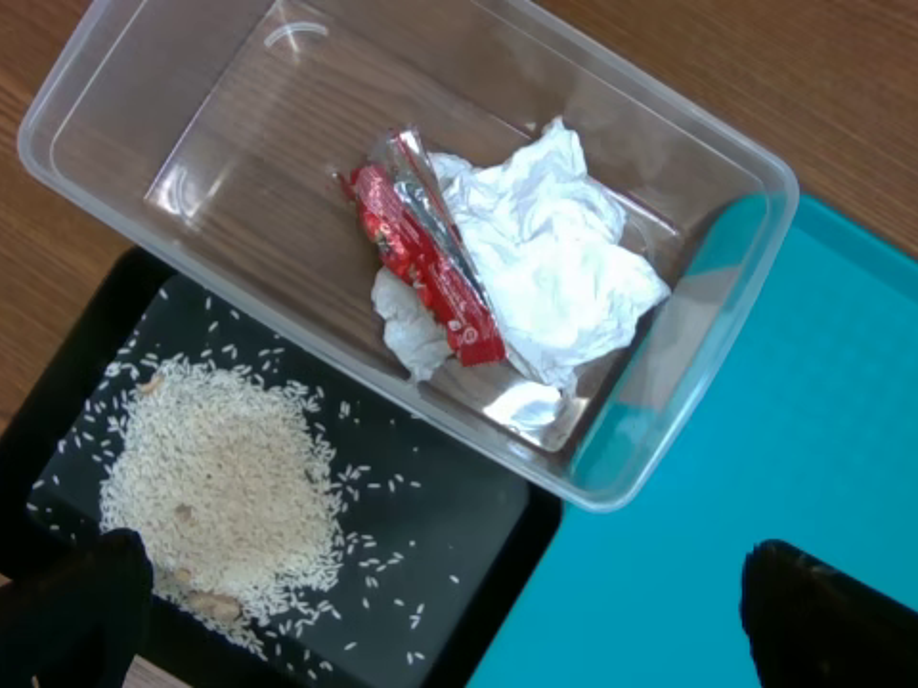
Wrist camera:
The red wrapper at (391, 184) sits 32.3 cm from the camera.
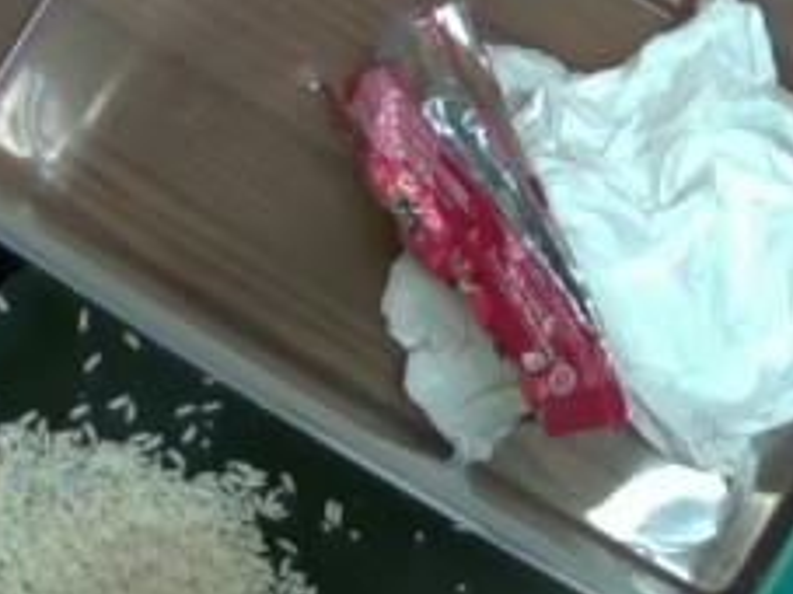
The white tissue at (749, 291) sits 34.8 cm from the camera.
